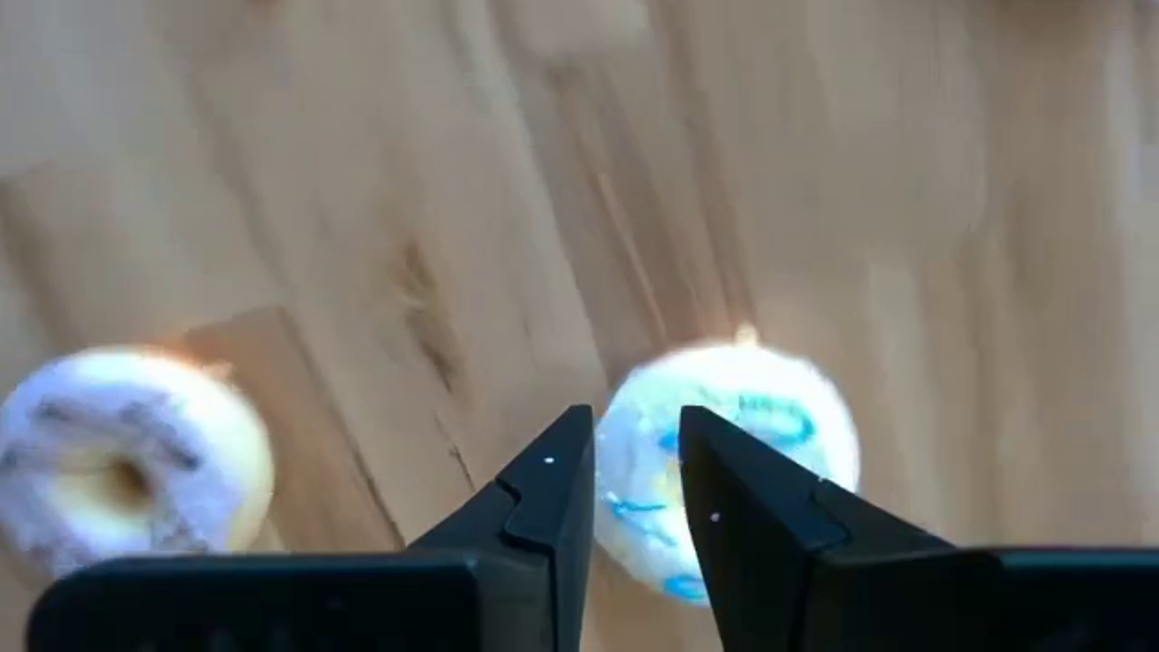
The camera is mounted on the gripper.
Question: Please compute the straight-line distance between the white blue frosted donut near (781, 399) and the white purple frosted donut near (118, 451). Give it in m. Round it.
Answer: Roughly 0.20 meters.

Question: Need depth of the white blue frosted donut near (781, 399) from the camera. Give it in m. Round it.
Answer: Roughly 0.17 meters.

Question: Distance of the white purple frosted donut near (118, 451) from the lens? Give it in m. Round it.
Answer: Looks like 0.18 meters.

